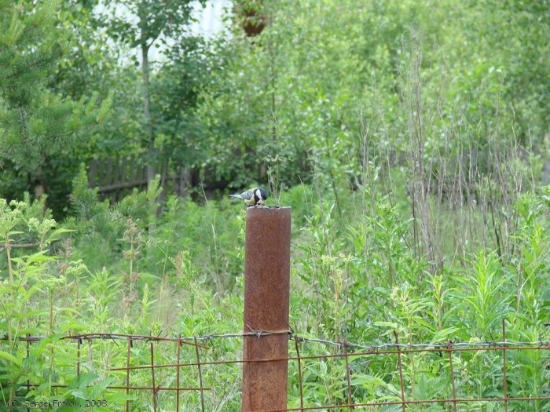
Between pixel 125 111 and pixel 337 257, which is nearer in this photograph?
pixel 337 257

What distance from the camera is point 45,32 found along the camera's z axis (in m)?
12.9

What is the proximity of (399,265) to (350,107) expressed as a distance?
1712cm

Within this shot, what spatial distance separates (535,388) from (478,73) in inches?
669

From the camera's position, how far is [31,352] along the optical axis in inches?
227

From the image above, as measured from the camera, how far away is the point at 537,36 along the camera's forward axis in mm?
27312

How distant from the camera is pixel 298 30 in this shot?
2794 cm

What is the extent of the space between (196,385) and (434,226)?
9.40 feet

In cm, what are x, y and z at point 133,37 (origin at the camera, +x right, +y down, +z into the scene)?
(-193, -231, 2133)

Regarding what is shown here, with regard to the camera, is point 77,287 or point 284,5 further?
point 284,5

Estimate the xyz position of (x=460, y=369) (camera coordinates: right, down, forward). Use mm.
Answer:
(820, 724, 6902)

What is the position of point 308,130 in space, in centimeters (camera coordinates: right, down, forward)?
(45, -103, 2119)

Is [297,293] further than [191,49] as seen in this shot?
No

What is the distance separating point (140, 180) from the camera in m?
26.2

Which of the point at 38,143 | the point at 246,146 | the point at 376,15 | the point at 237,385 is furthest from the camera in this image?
the point at 376,15

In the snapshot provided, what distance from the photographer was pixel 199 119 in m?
23.4

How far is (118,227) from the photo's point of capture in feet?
43.0

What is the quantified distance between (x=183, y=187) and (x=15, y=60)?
14.2m

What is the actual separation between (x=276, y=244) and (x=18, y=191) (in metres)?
16.9

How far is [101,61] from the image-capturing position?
79.3ft

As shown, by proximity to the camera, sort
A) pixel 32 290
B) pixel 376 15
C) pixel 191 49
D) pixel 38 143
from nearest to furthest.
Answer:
1. pixel 32 290
2. pixel 38 143
3. pixel 191 49
4. pixel 376 15

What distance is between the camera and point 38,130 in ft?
39.8

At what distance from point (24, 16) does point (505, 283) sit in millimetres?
6055
